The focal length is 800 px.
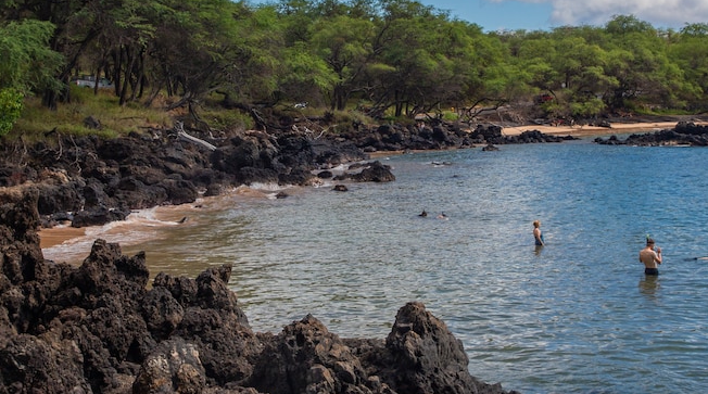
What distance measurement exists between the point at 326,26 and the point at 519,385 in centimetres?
5700

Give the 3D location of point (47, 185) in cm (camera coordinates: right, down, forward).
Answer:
(-973, -39, 2553)

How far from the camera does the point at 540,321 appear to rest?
14312 millimetres

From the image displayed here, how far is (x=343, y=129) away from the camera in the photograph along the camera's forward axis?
62154 millimetres

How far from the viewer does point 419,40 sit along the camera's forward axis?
6716 cm

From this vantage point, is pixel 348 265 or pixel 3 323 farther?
pixel 348 265

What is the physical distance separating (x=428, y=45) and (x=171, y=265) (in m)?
53.1

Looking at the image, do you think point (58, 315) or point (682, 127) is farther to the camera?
point (682, 127)

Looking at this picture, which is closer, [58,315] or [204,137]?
[58,315]

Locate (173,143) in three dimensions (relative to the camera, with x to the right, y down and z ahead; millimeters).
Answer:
(-8619, -2549, 38178)

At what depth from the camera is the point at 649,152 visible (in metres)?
58.3

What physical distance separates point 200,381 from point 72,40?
112 ft

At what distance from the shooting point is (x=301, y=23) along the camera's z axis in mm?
66940

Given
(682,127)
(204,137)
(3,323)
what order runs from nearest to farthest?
(3,323)
(204,137)
(682,127)

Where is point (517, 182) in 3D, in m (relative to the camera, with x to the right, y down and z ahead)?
(7.98, -0.69, 38.65)

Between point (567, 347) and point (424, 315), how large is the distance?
4486mm

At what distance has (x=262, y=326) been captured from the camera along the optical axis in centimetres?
1382

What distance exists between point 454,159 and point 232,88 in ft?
49.2

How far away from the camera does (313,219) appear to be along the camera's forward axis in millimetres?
26472

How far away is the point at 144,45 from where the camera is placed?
143 feet

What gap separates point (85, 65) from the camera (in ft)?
179

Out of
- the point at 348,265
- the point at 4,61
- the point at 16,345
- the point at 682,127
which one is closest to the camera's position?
the point at 16,345

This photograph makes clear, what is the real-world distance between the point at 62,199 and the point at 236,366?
59.5ft
